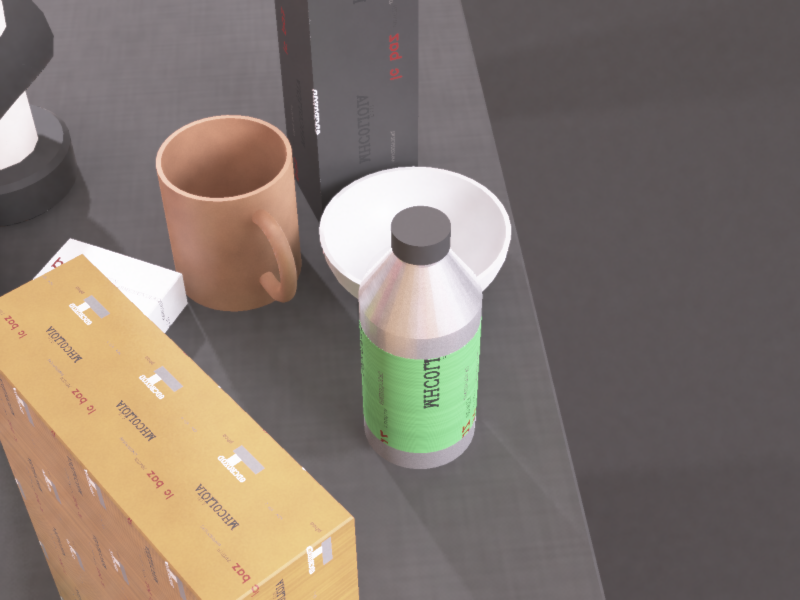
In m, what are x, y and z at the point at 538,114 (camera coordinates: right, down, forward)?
(0.218, -0.292, 1.963)

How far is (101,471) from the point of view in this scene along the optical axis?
440 mm

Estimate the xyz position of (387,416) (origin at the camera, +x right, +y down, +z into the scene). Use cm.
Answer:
(-0.7, 6.4, 68.3)

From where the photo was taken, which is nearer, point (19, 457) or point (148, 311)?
point (19, 457)

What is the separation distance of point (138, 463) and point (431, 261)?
219 millimetres

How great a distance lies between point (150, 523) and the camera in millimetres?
425

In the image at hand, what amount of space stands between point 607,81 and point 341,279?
1361 millimetres

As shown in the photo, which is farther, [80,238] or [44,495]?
[80,238]

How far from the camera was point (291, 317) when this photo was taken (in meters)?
0.792

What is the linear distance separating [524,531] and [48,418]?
1.008 feet

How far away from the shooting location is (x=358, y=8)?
735 mm

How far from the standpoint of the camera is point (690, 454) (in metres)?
1.497

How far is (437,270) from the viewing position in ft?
2.045

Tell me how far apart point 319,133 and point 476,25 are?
55.56 inches

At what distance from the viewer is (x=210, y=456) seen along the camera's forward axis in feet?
1.458

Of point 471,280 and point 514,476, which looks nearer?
point 471,280

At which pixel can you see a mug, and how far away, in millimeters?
(235, 227), 745 millimeters

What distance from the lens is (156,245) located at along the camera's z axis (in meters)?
0.839
